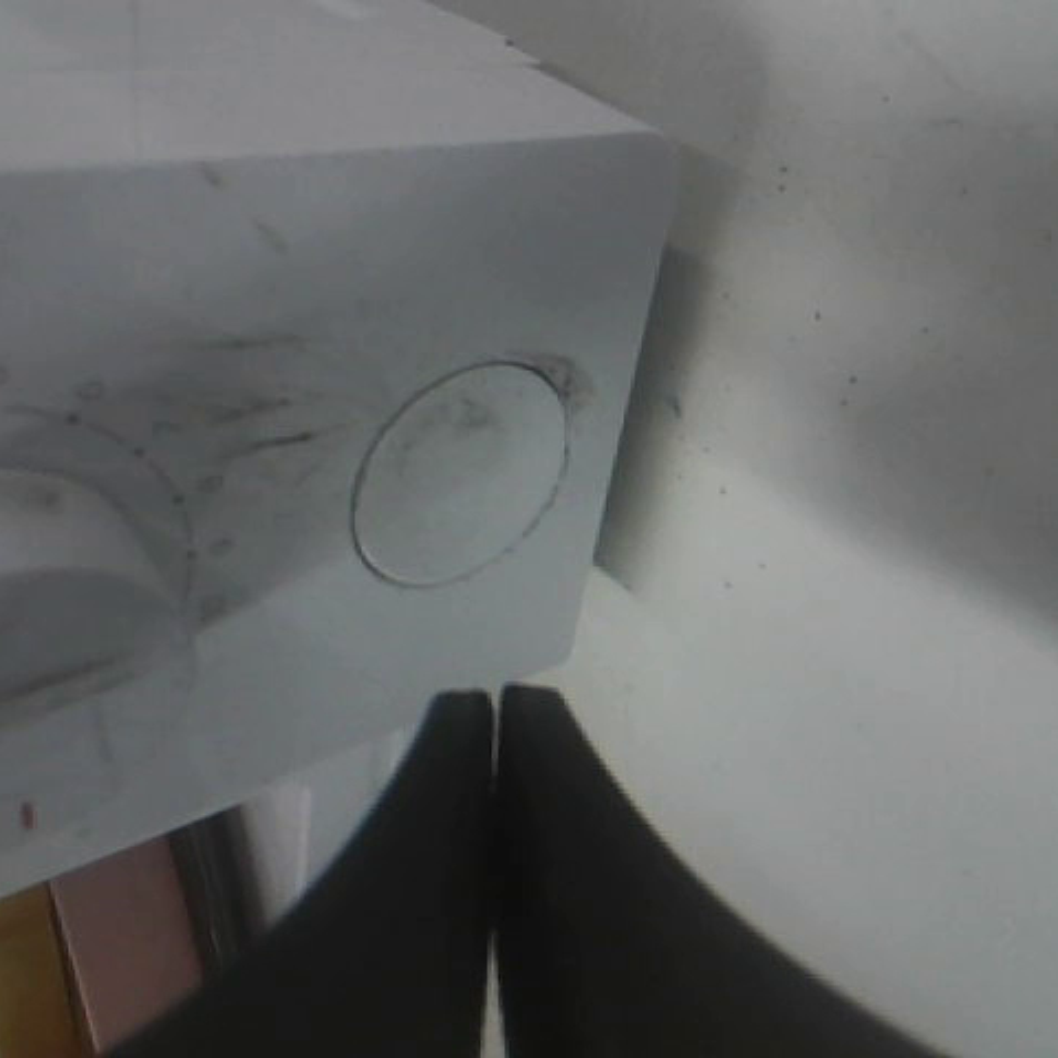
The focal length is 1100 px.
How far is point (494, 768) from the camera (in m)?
0.101
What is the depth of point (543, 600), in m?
0.174
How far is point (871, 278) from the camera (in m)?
0.145
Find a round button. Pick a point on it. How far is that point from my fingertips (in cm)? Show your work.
Where the fingertips would meet: at (487, 772), depth ≈ 12.0 cm
Round button: at (461, 472), depth ≈ 14.8 cm
Ahead = object depth - fingertip depth = 14.8 - 12.0 = 2.8 cm
Right of the fingertips ≈ -0.3 cm
Down from the fingertips ≈ -3.3 cm
Distance = sqrt(ahead^2 + right^2 + down^2) = sqrt(2.8^2 + (-0.3)^2 + (-3.3)^2) = 4.3 cm
